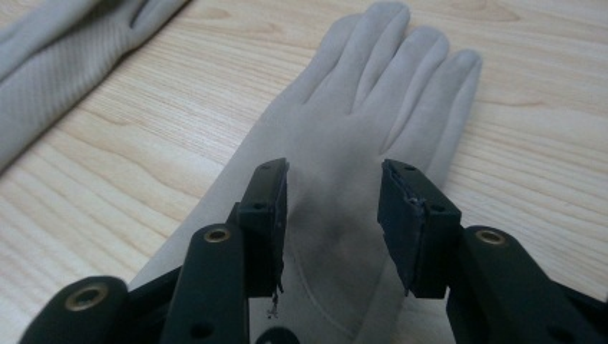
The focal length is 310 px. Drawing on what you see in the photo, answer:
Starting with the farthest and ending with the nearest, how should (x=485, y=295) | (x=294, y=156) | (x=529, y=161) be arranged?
(x=529, y=161)
(x=294, y=156)
(x=485, y=295)

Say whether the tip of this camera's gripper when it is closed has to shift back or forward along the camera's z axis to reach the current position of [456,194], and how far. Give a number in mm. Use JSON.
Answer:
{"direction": "forward", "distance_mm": 19}

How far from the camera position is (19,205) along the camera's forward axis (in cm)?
14.0

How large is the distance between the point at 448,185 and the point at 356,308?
0.071 meters

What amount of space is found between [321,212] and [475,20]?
6.40 inches

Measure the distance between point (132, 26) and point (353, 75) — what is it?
5.25 inches

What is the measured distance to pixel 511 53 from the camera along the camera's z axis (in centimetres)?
17.0

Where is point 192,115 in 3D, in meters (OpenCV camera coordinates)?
(-0.057, -0.029, 0.160)

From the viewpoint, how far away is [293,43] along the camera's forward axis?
18.2 centimetres

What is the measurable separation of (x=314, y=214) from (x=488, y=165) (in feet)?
0.287

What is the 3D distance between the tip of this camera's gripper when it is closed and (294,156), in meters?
0.017

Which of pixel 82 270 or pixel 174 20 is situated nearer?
pixel 82 270

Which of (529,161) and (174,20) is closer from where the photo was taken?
(529,161)

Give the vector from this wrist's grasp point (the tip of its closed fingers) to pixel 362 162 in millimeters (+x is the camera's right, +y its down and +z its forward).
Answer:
(13, -10, 2)

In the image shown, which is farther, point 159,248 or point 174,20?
point 174,20

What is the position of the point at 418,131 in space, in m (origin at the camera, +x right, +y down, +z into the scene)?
(0.044, -0.016, 0.121)

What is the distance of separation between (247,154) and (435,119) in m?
0.076

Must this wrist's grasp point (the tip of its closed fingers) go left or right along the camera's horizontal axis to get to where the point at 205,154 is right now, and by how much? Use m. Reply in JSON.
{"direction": "left", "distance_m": 0.055}

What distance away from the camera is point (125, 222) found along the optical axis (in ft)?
0.438

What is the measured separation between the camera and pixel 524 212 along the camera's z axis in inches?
4.98

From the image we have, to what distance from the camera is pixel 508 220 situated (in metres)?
0.125

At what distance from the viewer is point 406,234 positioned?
7.6 cm

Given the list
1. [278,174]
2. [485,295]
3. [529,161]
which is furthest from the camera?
[529,161]

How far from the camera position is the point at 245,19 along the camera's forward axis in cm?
19.5

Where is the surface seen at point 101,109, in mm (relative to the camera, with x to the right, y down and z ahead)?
(-108, -33, 165)

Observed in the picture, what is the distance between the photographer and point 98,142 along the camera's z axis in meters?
0.155

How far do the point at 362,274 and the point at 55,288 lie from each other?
0.120m
